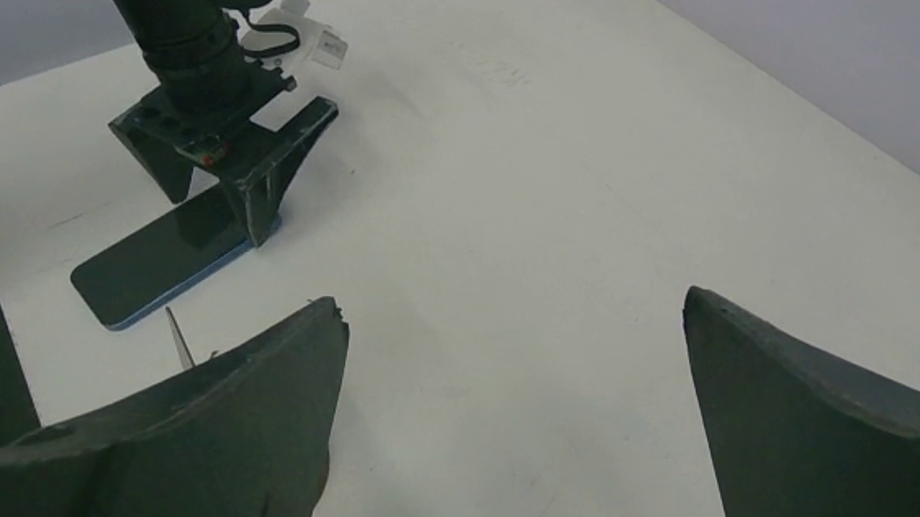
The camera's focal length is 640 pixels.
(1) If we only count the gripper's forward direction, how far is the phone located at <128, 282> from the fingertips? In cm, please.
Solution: 18.8 centimeters
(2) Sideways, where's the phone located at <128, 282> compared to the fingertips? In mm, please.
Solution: 289 millimeters to the left
